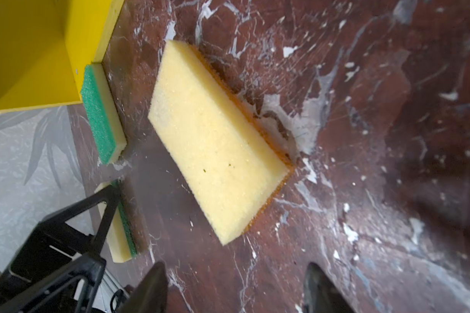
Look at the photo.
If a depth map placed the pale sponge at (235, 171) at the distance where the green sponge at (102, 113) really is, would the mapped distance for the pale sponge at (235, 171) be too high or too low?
too high
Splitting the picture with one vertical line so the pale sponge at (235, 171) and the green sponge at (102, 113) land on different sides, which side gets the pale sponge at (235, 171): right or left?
right
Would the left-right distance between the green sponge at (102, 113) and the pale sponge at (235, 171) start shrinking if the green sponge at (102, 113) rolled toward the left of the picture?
no
